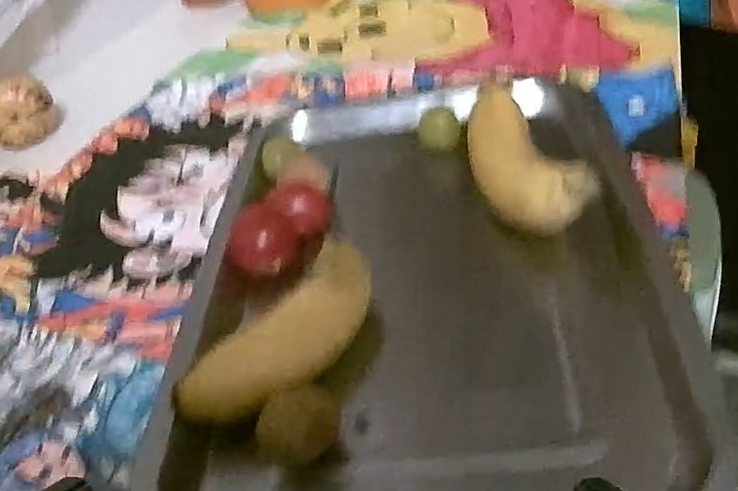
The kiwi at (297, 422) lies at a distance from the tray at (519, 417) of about 0.078m.
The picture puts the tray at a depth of 0.250m.
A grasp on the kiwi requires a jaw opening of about 0.028m.
